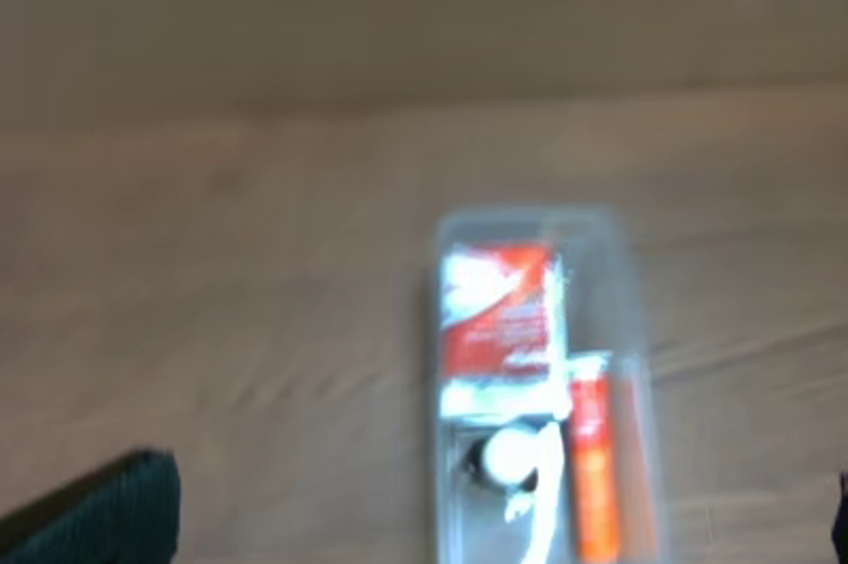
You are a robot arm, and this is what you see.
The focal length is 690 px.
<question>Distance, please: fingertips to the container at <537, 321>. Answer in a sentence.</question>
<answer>The fingertips are 13.8 inches from the container.</answer>
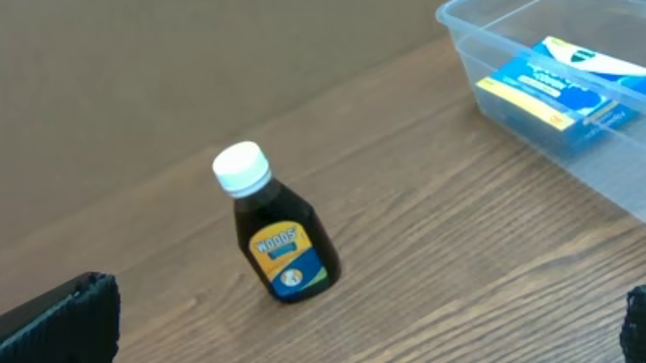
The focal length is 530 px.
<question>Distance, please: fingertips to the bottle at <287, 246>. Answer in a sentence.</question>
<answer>The fingertips are 9.5 inches from the bottle at <287, 246>.</answer>
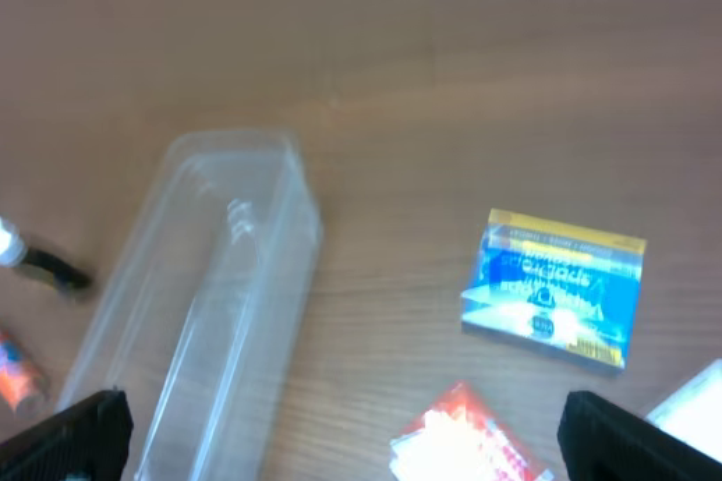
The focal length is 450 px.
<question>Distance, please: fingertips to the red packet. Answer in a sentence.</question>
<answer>The fingertips are 9.4 inches from the red packet.</answer>
